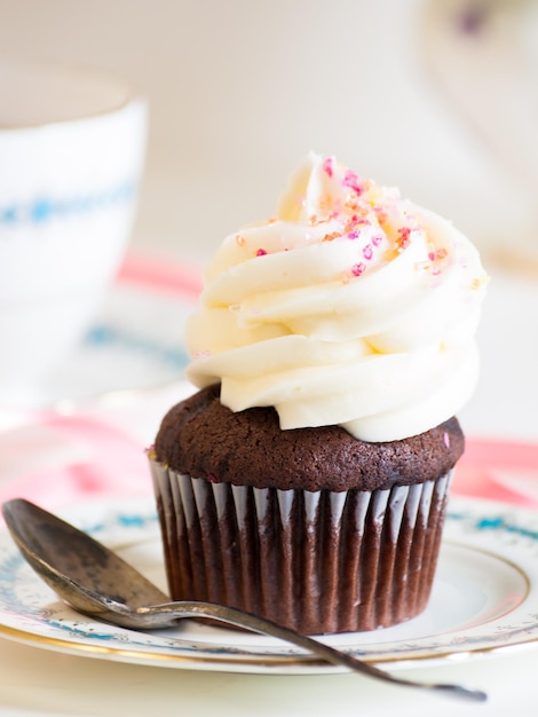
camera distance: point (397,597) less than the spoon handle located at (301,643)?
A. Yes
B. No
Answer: B.
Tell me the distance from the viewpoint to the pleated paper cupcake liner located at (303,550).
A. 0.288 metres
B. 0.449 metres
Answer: B.
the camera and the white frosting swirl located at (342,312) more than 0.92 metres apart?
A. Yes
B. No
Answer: B.
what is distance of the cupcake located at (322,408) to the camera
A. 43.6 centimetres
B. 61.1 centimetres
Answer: A.
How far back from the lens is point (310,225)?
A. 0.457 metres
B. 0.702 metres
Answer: A.
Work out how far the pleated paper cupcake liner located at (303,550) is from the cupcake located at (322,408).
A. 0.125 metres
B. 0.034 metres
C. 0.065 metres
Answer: B.
